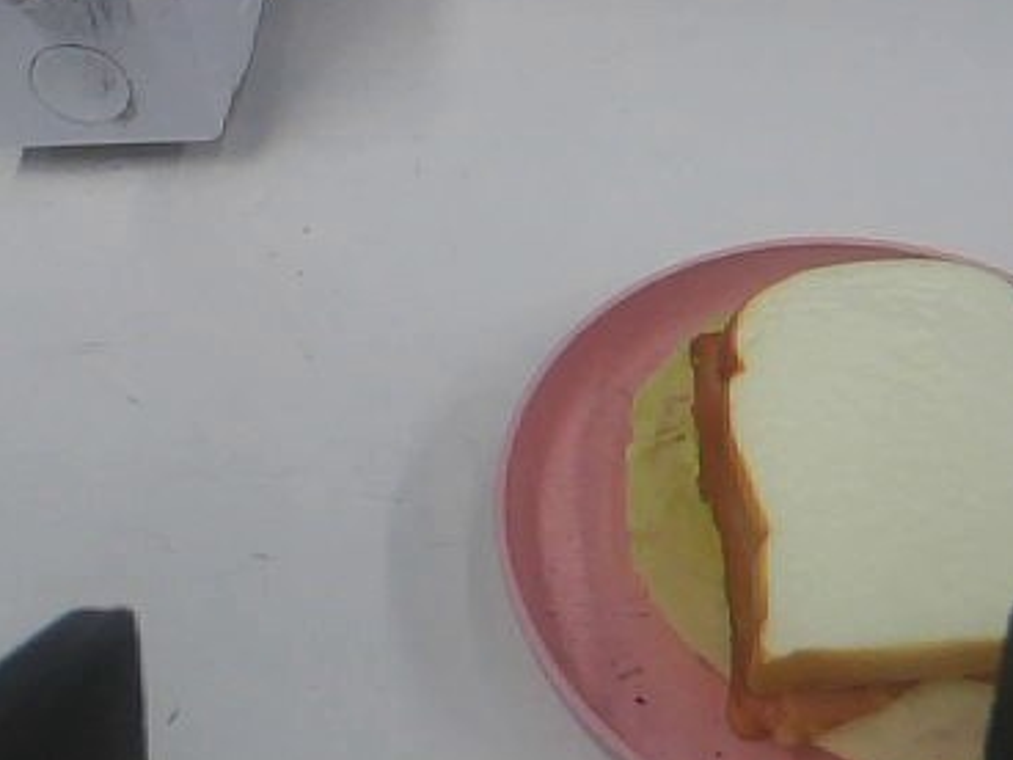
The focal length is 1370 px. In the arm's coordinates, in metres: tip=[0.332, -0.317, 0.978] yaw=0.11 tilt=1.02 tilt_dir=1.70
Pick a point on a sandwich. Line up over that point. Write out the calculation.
Sandwich: pixel (926, 483)
Where the gripper would land: below the image
Offset right in the image ≈ 0.095 m
Offset up in the image ≈ 0.146 m
Image right, in the arm's axes = (cos(yaw), sin(yaw)) = (cos(0.11), sin(0.11)) = (0.994, 0.110)
Image up, in the arm's axes = (-sin(yaw), cos(yaw)) = (-0.110, 0.994)
Move = offset right × image right + offset up × image up = 0.095 × (0.994, 0.110) + 0.146 × (-0.110, 0.994) = (0.078, 0.156) m
Goal = tip + move = (0.332, -0.317) + (0.078, 0.156) = (0.410, -0.161) m
Distance to move = √(0.078² + 0.156²) = 0.174 m
Lined up before moving (within 0.02 m)? 0.174 ≥ 0.02, so no
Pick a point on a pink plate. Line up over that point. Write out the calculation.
Pink plate: pixel (584, 568)
Where the gripper would land: below the image
Offset right in the image ≈ 0.003 m
Offset up in the image ≈ 0.147 m
Image right, in the arm's axes = (cos(yaw), sin(yaw)) = (cos(0.11), sin(0.11)) = (0.994, 0.110)
Image up, in the arm's axes = (-sin(yaw), cos(yaw)) = (-0.110, 0.994)
Move = offset right × image right + offset up × image up = 0.003 × (0.994, 0.110) + 0.147 × (-0.110, 0.994) = (-0.013, 0.146) m
Goal = tip + move = (0.332, -0.317) + (-0.013, 0.146) = (0.319, -0.171) m
Distance to move = √((-0.013)² + 0.146²) = 0.147 m
Lined up before moving (within 0.02 m)? 0.147 ≥ 0.02, so no
